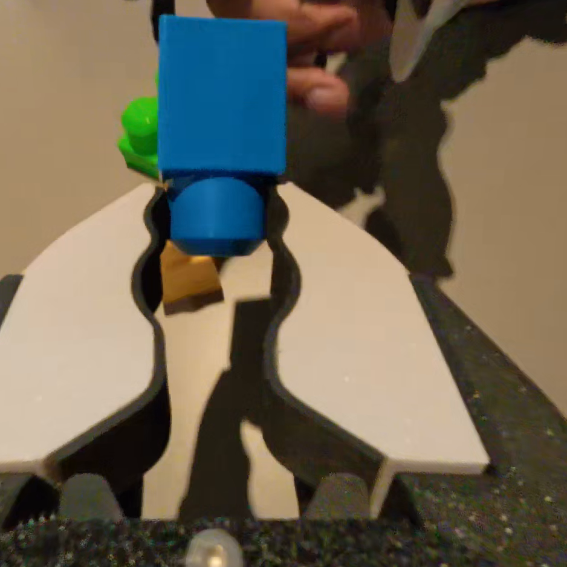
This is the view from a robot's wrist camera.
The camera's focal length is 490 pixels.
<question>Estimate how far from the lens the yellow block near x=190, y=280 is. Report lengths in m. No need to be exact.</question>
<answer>0.23 m</answer>
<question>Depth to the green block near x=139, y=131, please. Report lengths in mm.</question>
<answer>246 mm</answer>
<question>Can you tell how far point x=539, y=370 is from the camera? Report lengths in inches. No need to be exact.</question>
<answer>9 in</answer>
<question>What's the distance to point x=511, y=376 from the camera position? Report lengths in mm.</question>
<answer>83 mm</answer>
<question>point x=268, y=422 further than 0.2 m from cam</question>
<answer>no</answer>
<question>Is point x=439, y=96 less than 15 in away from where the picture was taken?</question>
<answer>yes</answer>
